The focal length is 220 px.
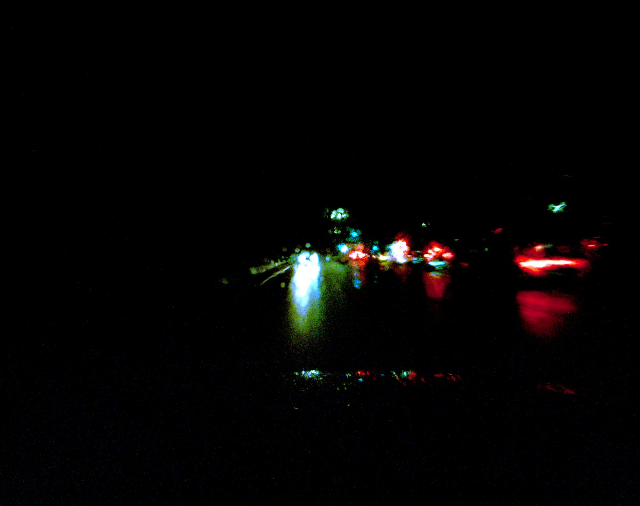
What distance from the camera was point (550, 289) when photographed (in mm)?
8292

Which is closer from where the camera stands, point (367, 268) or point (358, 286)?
point (358, 286)

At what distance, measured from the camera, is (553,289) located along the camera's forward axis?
828cm

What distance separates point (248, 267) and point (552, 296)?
13587mm

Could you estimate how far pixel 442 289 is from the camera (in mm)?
9193

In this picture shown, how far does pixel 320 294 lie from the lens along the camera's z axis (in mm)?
8947

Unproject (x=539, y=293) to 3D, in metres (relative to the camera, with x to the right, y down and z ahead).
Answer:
(7.77, 1.35, 8.01)

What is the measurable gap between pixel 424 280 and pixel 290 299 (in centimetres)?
760

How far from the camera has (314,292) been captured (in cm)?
938

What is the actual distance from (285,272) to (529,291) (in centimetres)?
1528

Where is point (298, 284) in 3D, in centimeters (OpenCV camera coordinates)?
(-120, 154, 1185)

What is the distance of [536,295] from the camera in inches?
315

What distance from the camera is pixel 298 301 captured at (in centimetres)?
776

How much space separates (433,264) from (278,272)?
1199 cm

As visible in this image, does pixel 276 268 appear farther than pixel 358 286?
Yes

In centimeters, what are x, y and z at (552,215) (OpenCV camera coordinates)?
(2978, -521, 2890)

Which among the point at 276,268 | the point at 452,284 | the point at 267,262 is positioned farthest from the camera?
the point at 276,268

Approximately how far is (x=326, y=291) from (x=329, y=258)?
65.2 ft

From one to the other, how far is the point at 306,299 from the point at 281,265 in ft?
59.6

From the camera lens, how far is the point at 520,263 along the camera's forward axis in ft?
28.3

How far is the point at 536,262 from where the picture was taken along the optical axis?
8294 mm

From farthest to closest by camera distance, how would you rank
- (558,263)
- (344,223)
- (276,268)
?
(344,223) → (276,268) → (558,263)
